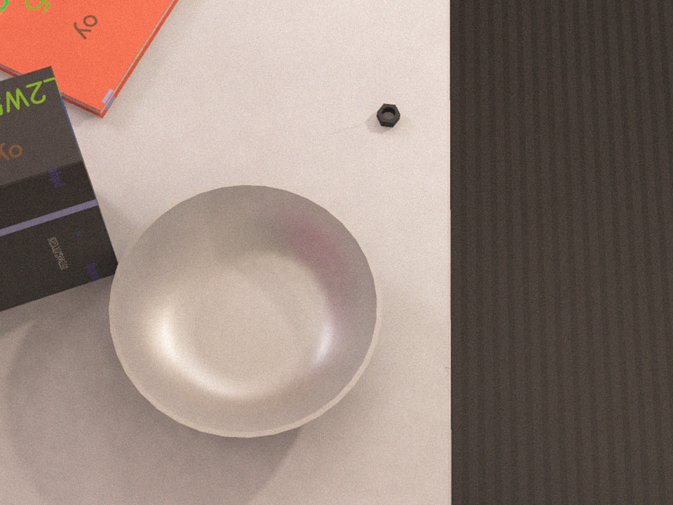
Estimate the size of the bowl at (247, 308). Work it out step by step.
Physical size ≈ 15.3 cm
Endpoints: (109, 308), (381, 308)
Size in the image = 381 - 109 = 272 px
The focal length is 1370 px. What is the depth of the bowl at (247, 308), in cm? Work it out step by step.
Distance = focal length * physical size / size in the image = 1370 * 15.3 / 272 = 77.1 cm
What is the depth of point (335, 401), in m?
0.75
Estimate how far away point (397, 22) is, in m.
0.89
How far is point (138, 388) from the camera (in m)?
0.76
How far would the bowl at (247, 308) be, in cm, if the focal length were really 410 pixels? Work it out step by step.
Distance = focal length * physical size / size in the image = 410 * 15.3 / 272 = 23.1 cm
